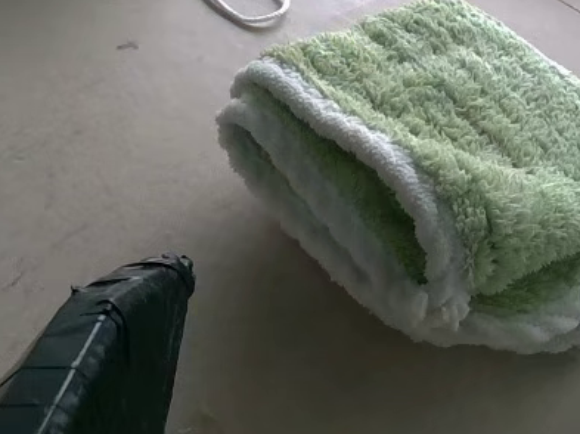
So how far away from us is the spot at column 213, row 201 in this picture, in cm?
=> 20.1 cm
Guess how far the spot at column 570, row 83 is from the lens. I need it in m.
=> 0.182 m
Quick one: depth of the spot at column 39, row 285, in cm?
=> 17.1 cm
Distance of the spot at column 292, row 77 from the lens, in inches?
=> 6.4 in
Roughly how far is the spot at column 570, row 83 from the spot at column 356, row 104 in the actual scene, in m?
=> 0.076 m
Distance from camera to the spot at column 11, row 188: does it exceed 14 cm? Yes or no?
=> Yes
